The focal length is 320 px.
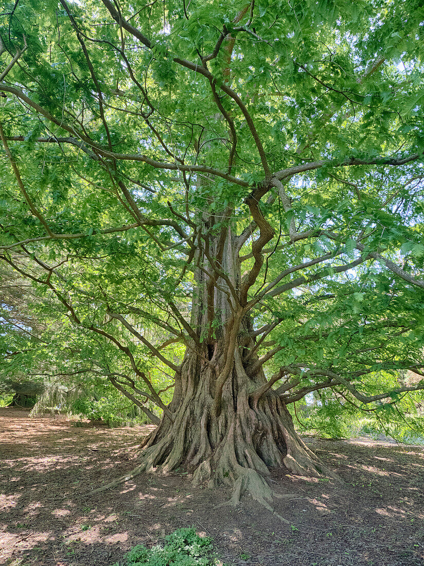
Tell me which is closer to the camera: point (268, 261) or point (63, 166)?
point (63, 166)

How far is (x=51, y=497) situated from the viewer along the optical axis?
4.08 metres

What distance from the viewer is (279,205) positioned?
372cm

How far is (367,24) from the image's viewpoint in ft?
12.0

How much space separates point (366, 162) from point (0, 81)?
338cm

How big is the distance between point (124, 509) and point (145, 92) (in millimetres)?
4599

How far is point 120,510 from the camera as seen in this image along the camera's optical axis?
377 centimetres

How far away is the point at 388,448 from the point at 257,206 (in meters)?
8.45

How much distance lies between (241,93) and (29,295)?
329 inches

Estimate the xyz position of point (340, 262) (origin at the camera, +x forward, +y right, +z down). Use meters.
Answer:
(6.07, 2.43, -0.38)

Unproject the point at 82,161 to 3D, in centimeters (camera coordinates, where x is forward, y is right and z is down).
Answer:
(376, -152, -143)

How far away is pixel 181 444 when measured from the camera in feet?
17.9

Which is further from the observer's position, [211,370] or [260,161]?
[211,370]

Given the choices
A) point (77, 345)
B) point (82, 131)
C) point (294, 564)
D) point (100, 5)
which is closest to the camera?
point (294, 564)

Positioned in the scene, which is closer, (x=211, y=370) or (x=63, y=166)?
(x=63, y=166)

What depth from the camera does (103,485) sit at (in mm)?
4543

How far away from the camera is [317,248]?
7.21ft

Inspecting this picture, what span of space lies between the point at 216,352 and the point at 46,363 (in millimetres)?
3219

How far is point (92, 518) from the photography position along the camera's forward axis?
3.52 metres

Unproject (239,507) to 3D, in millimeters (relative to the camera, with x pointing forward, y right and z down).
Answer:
(3879, 333, 2717)

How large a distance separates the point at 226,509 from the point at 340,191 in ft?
14.2

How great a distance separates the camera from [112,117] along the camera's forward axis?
18.0ft

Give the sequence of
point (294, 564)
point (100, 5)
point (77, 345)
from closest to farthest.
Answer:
point (294, 564) → point (100, 5) → point (77, 345)
